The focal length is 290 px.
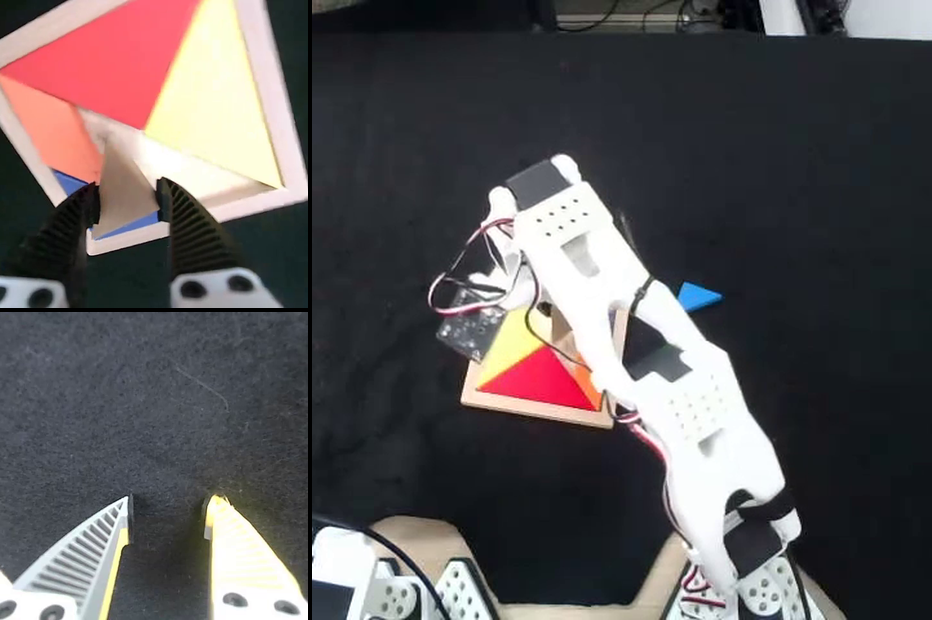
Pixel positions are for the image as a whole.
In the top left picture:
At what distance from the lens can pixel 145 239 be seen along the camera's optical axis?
165 mm

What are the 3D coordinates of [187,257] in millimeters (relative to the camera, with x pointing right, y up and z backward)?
(10, -31, -87)

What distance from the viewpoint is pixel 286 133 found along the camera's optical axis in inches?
5.24

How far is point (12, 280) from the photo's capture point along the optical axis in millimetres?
75

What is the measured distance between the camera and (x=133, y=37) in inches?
4.62

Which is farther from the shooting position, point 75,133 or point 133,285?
point 133,285

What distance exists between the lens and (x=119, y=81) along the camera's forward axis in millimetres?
125

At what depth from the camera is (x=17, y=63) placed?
0.412ft

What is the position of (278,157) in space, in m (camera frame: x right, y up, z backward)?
(0.059, -0.001, -0.138)

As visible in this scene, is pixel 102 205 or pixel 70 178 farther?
pixel 70 178

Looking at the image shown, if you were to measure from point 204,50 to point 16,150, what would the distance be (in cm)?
10.5

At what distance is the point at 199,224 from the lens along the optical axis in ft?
0.33

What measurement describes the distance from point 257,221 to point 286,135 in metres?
0.05

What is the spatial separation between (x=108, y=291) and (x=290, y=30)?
0.593 feet

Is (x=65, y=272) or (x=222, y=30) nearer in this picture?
(x=65, y=272)

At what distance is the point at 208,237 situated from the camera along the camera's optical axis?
0.09m
